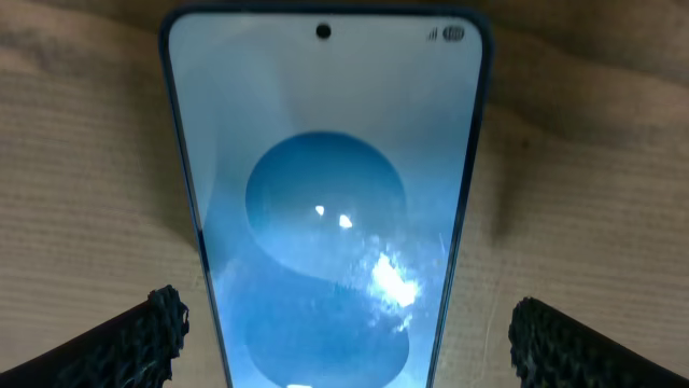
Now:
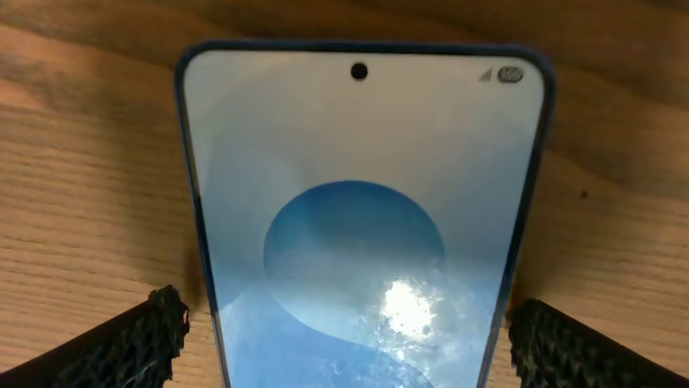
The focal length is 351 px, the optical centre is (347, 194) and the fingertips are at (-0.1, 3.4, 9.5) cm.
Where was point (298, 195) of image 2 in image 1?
[276, 145]
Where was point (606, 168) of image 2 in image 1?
[543, 119]
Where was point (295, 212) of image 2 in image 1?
[273, 161]
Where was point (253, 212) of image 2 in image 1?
[236, 161]
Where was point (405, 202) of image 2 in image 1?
[370, 151]
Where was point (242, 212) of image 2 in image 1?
[226, 162]
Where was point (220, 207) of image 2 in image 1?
[205, 157]
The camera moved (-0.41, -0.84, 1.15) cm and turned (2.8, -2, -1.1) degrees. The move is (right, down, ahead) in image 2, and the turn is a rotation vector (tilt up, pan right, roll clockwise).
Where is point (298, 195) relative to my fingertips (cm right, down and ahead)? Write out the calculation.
Match in image 1: (276, 145)
Lens distortion: small
Without the rotation = (276, 145) rotated by (-2.8, 2, 1.1) degrees = (290, 161)
Parallax in y = 161 - 195 = -34 px
Pixels from centre = 161 - 194 = -33 px
Depth = (focal length * move down - pixels from centre * move ahead) / parallax = (351 * (-0.84) - (-33) * 1.15) / (-34) = (-294.84 - (-37.95)) / (-34) = -256.89 / (-34) = 7.6 cm
Right of the camera = (x - centre x) * depth / focal length = (298 - 347) * 7.6 / 351 = -1.1 cm
Down from the camera = (y - centre y) * depth / focal length = (195 - 194) * 7.6 / 351 = 0.0 cm
From the fingertips = (right, down, depth) - fingertips = (-1.1, 0.0, 7.6) - (-0.1, 3.4, 9.5) = (-1.0, -3.4, -1.9) cm
Between the fingers? no
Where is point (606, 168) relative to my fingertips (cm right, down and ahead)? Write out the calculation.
Match in image 1: (543, 119)
Lens distortion: small
Without the rotation = (543, 119) rotated by (-2.8, 2, 1.1) degrees = (559, 139)
Parallax in x = 559 - 606 = -47 px
Pixels from centre = 559 - 347 = 212 px
Depth = (focal length * move right - pixels from centre * move ahead) / parallax = (351 * (-0.41) - 212 * 1.15) / (-47) = (-143.91 - 243.8) / (-47) = -387.71 / (-47) = 8.2 cm
Right of the camera = (x - centre x) * depth / focal length = (606 - 347) * 8.2 / 351 = 6.1 cm
Down from the camera = (y - centre y) * depth / focal length = (168 - 194) * 8.2 / 351 = -0.6 cm
From the fingertips = (right, down, depth) - fingertips = (6.1, -0.6, 8.2) - (-0.1, 3.4, 9.5) = (6.2, -4.0, -1.3) cm
Between the fingers? no
